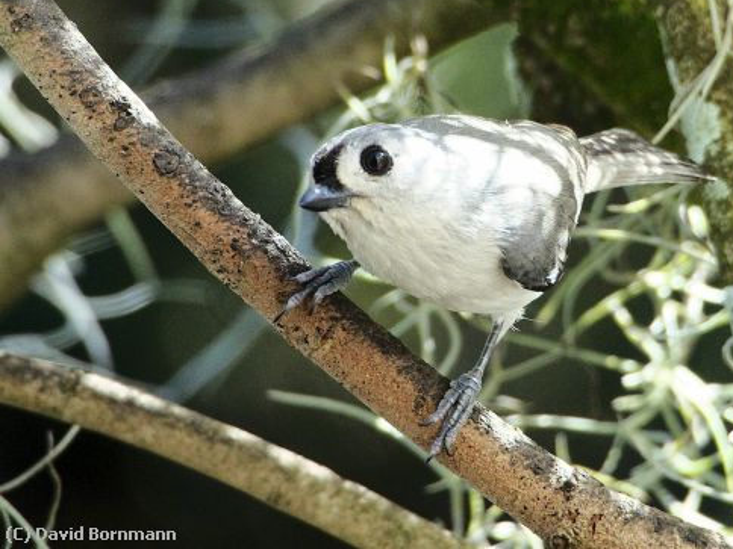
Need the farther of the spot at pixel <356, 77> and the spot at pixel <432, 188> from the camera.
a: the spot at pixel <356, 77>
b: the spot at pixel <432, 188>

a: the spot at pixel <356, 77>

What's the depth to the bird seen at <465, 217>?
a: 79.7 centimeters
b: 43.3 centimeters
c: 270.4 centimeters
d: 146.8 centimeters

b: 43.3 centimeters

Can you tell how far the spot at pixel <50, 68> is from the camera?
a: 38.8 centimeters
b: 54.5 centimeters
c: 27.6 centimeters

a: 38.8 centimeters

The bird seen at <465, 217> is how far from the spot at pixel <432, 188>?

1.1 centimeters

Estimate how far the spot at pixel <356, 77> lies from the spot at pixel <538, 236> in the physical scene.
a: 59.1 centimeters
b: 23.6 centimeters
c: 37.3 centimeters
d: 14.9 centimeters

d: 14.9 centimeters

